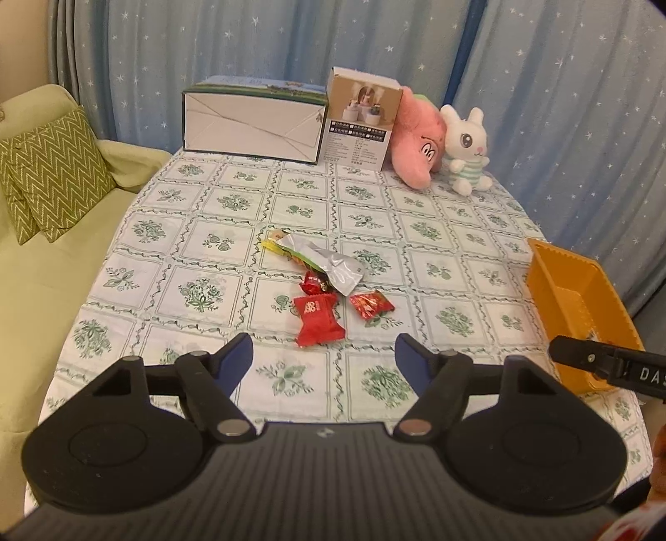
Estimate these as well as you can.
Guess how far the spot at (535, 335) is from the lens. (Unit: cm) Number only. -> 36.9
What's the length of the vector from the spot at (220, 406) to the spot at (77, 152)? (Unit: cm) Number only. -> 120.5
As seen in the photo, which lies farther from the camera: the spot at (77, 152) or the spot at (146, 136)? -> spot at (146, 136)
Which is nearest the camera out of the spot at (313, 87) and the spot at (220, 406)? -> spot at (220, 406)
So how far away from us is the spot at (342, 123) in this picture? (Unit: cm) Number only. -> 56.5
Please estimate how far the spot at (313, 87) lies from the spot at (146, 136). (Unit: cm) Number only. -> 81.1
